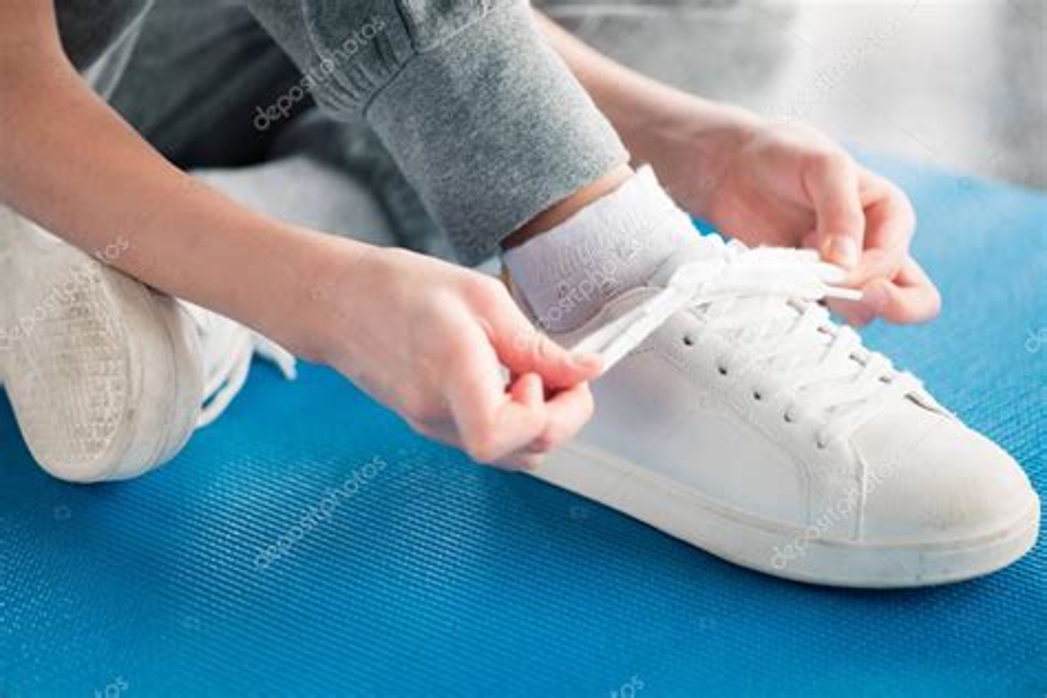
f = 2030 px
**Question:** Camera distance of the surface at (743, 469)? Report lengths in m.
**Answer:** Around 0.842 meters.

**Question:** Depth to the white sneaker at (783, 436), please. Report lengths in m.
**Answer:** Around 0.833 meters.

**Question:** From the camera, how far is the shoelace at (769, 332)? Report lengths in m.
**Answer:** Around 0.850 meters.

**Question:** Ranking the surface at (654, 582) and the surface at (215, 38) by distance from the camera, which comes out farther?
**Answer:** The surface at (215, 38).

